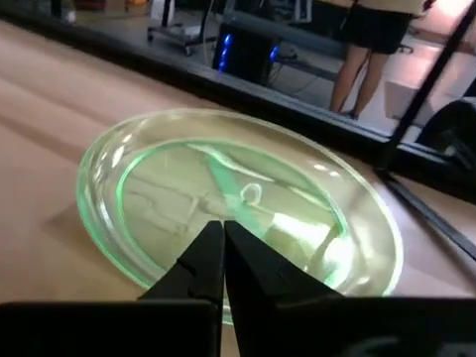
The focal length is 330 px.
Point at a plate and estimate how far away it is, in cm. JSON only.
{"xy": [185, 168], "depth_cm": 19.6}
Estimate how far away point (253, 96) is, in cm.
26.7
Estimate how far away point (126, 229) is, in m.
0.147
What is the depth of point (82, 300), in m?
0.116
